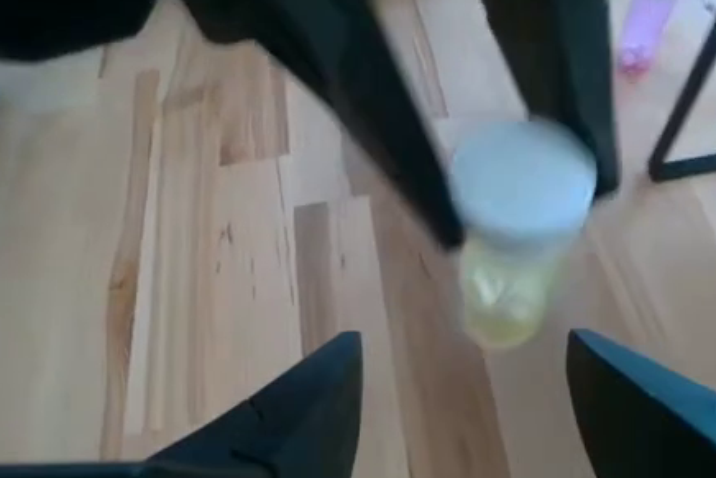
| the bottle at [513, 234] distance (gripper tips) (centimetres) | 2.7 |
